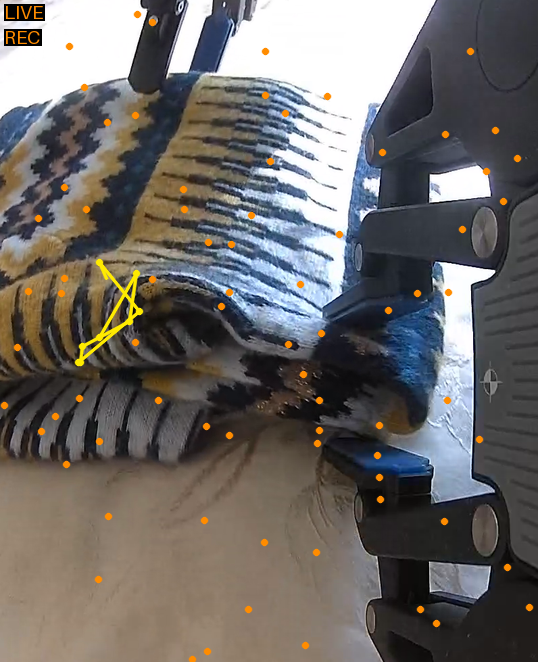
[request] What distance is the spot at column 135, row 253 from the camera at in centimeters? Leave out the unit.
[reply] 16.8
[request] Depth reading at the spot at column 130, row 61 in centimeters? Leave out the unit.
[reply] 40.8
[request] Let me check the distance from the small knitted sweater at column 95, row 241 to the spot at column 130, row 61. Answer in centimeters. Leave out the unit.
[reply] 32.0
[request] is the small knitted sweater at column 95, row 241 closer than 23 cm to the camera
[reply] yep
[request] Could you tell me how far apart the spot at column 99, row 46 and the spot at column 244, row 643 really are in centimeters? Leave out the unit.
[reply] 53.9
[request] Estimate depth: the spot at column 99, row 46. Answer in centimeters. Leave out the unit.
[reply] 45.2
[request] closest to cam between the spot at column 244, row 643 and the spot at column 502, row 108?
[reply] spot at column 502, row 108
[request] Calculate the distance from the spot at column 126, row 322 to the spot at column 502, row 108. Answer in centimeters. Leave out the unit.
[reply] 11.3
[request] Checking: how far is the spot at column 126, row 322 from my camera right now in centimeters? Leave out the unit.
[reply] 14.1
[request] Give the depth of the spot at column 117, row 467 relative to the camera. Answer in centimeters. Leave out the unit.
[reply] 16.7
